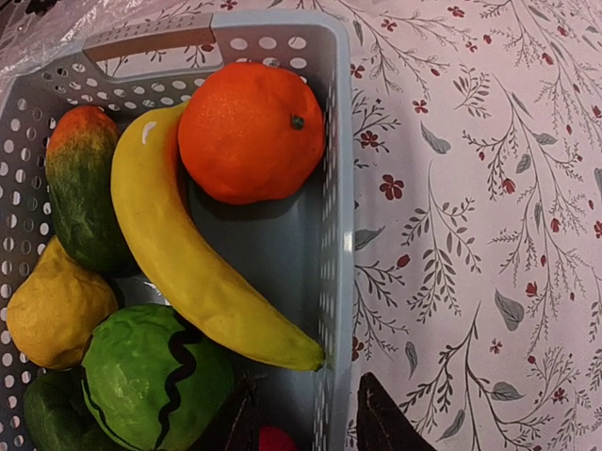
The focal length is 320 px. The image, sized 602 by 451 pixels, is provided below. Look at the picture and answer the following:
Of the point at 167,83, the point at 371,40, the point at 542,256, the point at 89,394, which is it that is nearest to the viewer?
the point at 89,394

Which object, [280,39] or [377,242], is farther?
[377,242]

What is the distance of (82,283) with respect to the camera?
0.151 metres

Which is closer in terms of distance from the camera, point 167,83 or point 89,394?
point 89,394

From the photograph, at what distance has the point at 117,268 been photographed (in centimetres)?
16.7

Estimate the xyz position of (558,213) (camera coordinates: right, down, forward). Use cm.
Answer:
(20.2, -0.9, 19.6)

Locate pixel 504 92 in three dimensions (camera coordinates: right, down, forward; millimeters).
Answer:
(169, -110, 215)

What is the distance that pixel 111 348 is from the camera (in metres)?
0.114

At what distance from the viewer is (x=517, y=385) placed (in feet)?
0.575

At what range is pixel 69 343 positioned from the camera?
137mm

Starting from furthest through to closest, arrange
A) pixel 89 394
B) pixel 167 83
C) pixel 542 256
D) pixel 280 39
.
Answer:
pixel 542 256 > pixel 167 83 > pixel 280 39 > pixel 89 394

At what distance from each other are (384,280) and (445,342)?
0.059 meters

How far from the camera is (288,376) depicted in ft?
0.595

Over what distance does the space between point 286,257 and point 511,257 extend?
156 mm

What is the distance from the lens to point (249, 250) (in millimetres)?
194

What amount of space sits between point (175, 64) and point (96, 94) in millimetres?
73

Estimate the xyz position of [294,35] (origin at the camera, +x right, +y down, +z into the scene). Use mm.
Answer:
(-3, -91, 136)

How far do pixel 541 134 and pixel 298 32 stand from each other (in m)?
0.215

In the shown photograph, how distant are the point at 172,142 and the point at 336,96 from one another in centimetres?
8.4

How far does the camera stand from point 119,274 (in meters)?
0.184

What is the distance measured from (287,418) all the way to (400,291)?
107 mm

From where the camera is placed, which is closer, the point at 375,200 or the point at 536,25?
the point at 375,200

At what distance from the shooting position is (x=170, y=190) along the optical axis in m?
0.137
